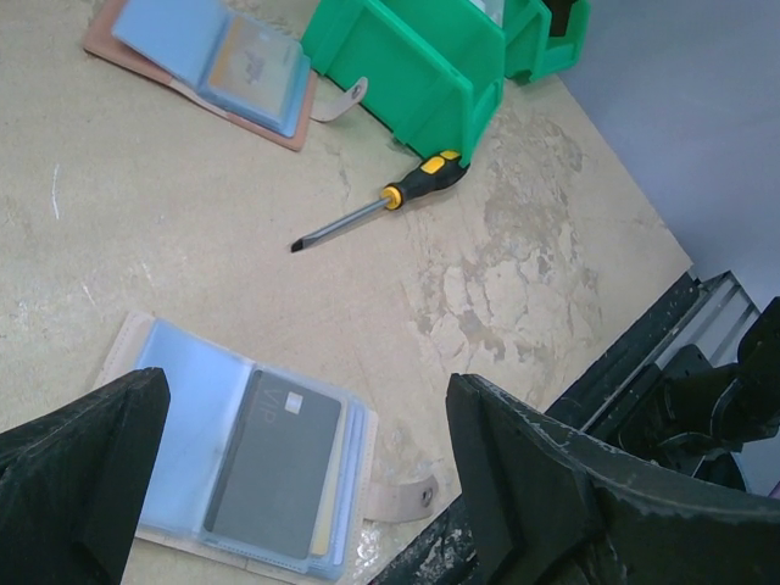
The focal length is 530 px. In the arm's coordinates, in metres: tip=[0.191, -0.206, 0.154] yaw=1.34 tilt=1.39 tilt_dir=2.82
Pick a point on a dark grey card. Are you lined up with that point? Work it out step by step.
Dark grey card: pixel (262, 511)
Where the gripper would land if it went straight down: (192, 472)
Error right in the picture ~ 0.036 m
Error up in the picture ~ -0.016 m
Picture right, in the arm's axes = (cos(yaw), sin(yaw)) = (cos(1.34), sin(1.34)) = (0.229, 0.973)
Picture up, in the arm's axes = (-sin(yaw), cos(yaw)) = (-0.973, 0.229)
Move = error right * picture right + error up * picture up = 0.036 * (0.229, 0.973) + (-0.016) * (-0.973, 0.229) = (0.024, 0.031) m
New position = tip + move = (0.191, -0.206) + (0.024, 0.031) = (0.215, -0.175) m
Distance to move = sqrt(0.024**2 + 0.031**2) = 0.039 m
Lined up (within 0.02 m)? 0.039 >= 0.02, so no
